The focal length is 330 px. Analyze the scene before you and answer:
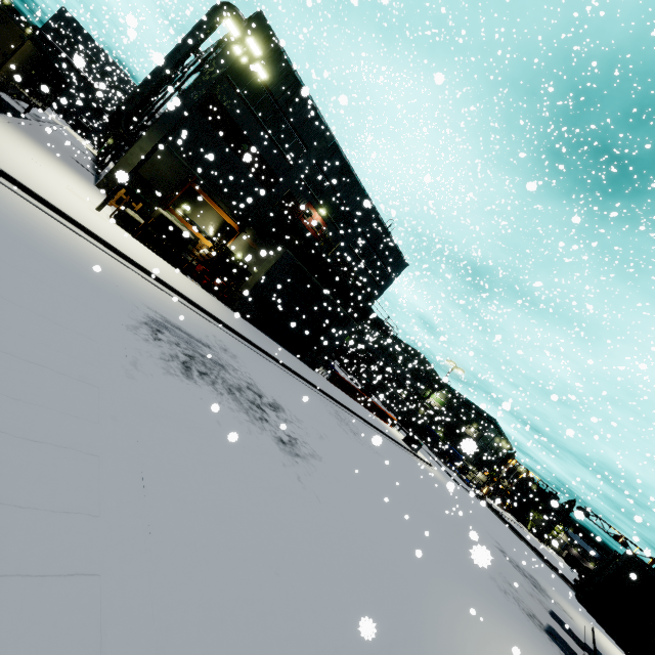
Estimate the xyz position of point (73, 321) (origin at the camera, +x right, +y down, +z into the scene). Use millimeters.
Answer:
(-4565, -101, 5879)

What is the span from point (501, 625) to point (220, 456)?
10281mm

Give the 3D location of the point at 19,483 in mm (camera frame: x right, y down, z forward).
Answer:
(-2779, 1410, 2959)

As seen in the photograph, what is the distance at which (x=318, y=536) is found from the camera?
239 inches

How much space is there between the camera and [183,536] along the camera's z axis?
3.80 m

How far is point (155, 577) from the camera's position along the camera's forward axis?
3.15 metres

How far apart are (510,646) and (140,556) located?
1072cm

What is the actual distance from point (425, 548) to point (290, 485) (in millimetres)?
6277

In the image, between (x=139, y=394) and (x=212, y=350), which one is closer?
(x=139, y=394)

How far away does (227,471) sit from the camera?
18.4 feet

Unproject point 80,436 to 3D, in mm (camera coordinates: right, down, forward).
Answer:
(-2941, 1297, 3896)

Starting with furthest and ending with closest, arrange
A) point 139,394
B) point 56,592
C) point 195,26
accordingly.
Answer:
point 195,26 > point 139,394 > point 56,592

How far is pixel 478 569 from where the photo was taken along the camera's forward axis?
43.2 ft

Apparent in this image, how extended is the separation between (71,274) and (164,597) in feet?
23.7

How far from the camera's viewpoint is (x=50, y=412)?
3848 millimetres

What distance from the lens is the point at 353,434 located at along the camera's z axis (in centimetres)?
1727

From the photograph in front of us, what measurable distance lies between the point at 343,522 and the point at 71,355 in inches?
248

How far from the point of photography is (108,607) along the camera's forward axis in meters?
2.68

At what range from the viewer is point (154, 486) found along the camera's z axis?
4.09 meters

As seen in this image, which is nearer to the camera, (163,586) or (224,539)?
(163,586)

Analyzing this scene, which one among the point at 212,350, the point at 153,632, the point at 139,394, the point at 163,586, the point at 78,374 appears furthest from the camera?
the point at 212,350

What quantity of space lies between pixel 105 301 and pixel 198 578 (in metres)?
6.57

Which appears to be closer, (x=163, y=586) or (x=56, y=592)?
(x=56, y=592)
